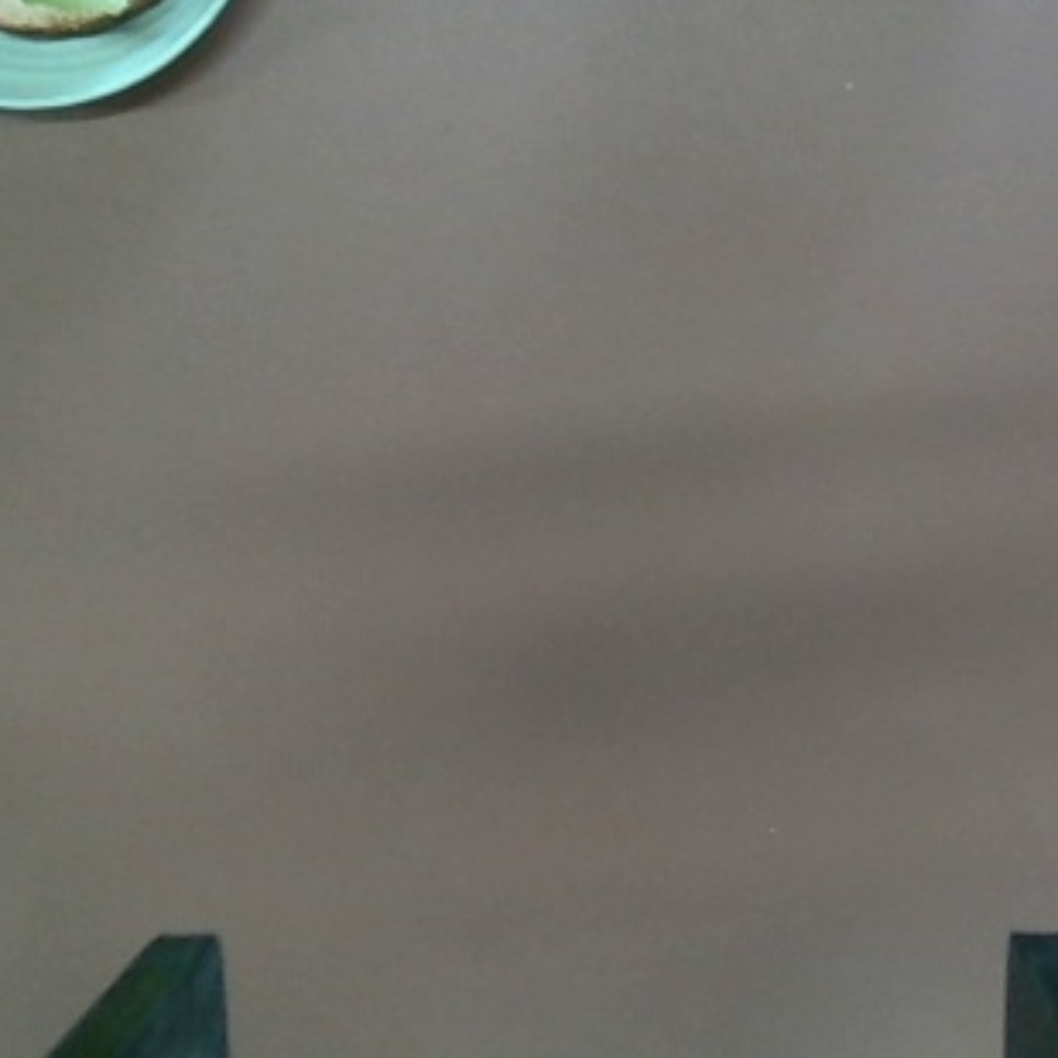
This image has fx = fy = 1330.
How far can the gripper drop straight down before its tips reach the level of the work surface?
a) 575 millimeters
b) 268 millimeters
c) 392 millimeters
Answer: c)
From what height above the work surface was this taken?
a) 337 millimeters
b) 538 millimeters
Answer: b)
